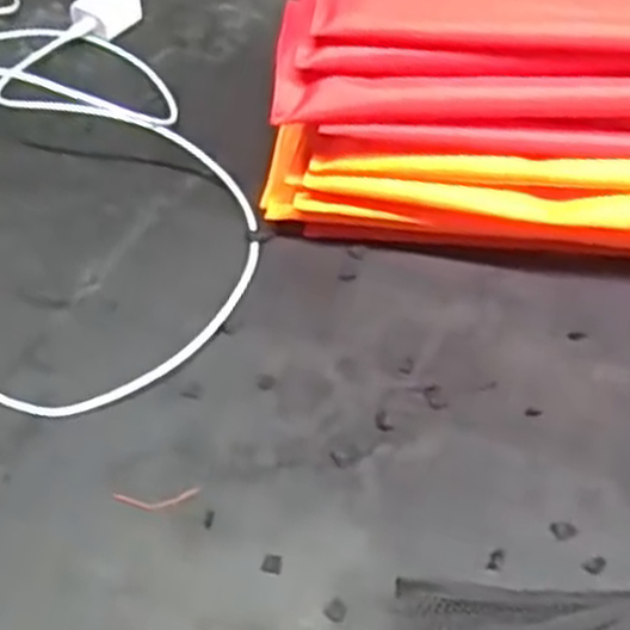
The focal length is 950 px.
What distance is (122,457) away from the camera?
1.724 feet

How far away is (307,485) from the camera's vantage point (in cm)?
51.0

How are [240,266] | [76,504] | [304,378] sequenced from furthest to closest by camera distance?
1. [240,266]
2. [304,378]
3. [76,504]

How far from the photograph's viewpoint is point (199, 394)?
562mm

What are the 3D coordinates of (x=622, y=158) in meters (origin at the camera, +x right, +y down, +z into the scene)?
(0.185, -0.095, 0.573)

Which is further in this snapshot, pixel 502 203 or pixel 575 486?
pixel 502 203

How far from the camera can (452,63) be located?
55.6 centimetres

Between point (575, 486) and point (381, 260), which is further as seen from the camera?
point (381, 260)

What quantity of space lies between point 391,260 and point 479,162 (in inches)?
3.42

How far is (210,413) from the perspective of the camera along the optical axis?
21.67 inches

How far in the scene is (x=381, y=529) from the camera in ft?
1.61

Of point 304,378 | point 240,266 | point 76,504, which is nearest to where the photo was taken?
point 76,504

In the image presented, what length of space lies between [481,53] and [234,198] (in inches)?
7.94

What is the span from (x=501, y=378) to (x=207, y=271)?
20.2 cm

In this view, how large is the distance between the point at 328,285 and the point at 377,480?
0.15 metres

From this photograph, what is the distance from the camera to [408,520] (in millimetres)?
497

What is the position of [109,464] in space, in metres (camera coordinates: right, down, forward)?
(-0.113, 0.082, 0.522)

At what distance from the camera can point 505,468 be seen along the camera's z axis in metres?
0.52

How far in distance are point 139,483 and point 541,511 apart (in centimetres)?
21.4

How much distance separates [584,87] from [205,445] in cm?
30.3

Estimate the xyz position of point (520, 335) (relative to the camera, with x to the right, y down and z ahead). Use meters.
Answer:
(0.125, 0.013, 0.577)

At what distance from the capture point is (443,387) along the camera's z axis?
1.816ft

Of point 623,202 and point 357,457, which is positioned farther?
point 623,202
